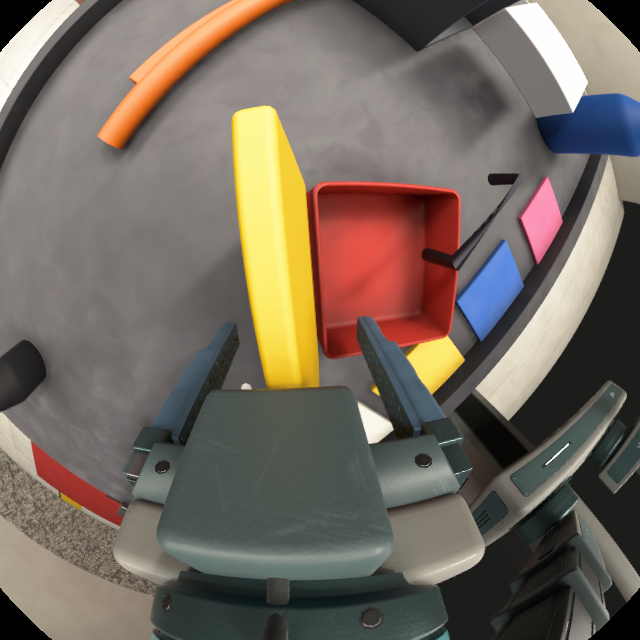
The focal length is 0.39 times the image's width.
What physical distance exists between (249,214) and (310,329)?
0.064 meters

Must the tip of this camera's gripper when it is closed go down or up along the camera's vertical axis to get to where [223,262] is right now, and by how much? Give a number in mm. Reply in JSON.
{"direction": "up", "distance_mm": 53}

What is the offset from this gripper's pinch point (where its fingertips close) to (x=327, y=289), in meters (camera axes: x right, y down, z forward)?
(0.022, -0.033, 0.040)

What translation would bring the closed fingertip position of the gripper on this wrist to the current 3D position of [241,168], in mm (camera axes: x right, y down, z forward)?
(3, -32, -134)

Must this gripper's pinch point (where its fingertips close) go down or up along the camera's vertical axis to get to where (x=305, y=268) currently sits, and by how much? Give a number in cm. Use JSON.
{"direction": "up", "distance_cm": 2.6}

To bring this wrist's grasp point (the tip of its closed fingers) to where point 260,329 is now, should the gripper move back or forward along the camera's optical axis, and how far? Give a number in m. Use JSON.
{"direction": "back", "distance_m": 0.122}

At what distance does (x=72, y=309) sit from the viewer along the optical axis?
6.47 inches

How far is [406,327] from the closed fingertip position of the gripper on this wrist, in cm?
10.2

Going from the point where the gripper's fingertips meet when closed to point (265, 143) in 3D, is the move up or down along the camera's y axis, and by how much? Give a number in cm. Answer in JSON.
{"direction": "up", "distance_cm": 3.5}

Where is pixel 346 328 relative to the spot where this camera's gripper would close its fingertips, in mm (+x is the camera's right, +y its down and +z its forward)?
(39, 0, 51)

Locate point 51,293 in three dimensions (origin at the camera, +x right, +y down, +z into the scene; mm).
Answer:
(-276, -27, 151)

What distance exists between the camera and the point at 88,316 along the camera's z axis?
0.172 meters

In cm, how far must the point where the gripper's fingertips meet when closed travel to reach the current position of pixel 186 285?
10.2

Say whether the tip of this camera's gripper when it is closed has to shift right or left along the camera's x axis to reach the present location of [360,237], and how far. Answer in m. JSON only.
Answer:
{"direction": "right", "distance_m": 0.049}

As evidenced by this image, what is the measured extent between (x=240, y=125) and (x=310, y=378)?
7.0cm

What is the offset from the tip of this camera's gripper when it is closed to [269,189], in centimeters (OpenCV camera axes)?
(0.7, -2.8, -13.2)

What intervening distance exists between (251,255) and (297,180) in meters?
0.047

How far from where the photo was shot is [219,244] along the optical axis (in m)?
0.180

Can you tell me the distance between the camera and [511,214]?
216 mm

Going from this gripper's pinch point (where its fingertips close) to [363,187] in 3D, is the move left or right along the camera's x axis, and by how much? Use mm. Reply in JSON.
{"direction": "right", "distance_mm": 43}
